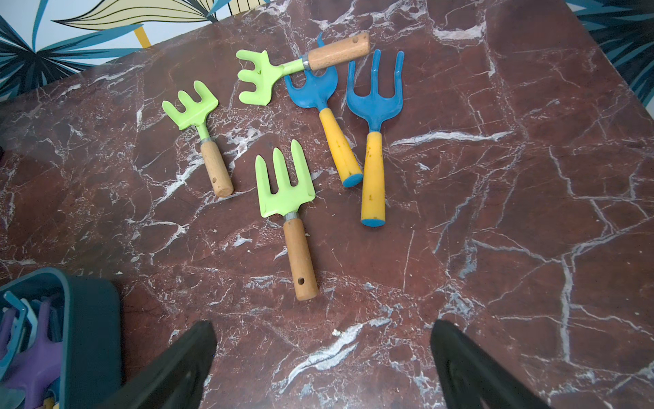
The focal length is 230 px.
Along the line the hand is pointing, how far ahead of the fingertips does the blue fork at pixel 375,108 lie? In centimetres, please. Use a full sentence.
The fingertips would draw even with the blue fork at pixel 375,108 after a forward move of 24.3 cm.

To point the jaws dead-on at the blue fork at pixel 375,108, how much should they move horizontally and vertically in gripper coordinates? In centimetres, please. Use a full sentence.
To line the gripper up with the blue fork at pixel 375,108 in its own frame, it should move 6.6 cm right and 5.6 cm up.

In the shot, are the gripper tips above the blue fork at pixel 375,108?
No.

